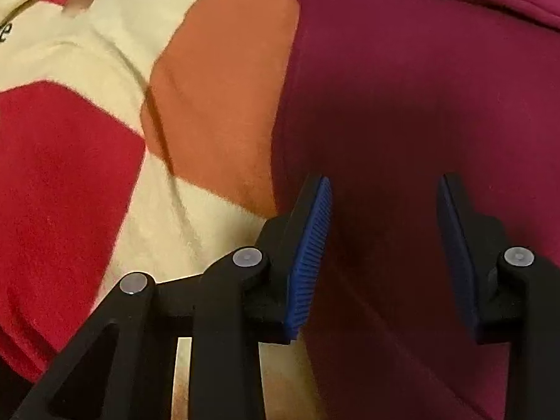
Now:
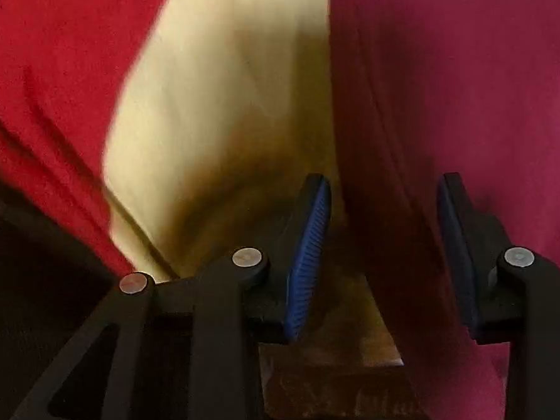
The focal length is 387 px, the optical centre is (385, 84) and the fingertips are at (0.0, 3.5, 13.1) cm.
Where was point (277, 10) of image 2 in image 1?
[218, 235]
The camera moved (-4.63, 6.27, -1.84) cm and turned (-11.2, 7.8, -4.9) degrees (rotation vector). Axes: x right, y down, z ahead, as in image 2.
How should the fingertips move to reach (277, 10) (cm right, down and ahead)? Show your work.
Match in image 1: (218, 235)
Lens distortion: too large to triangulate
Estimated depth ≈ 14.8 cm
Right of the camera ≈ -4.3 cm
Down from the camera ≈ -2.9 cm
From the fingertips = (right, down, depth) − fingertips = (-4.3, -2.9, 14.8) − (0.0, 3.5, 13.1) = (-4.3, -6.4, 1.7) cm
Is that point where the fingertips would close? no
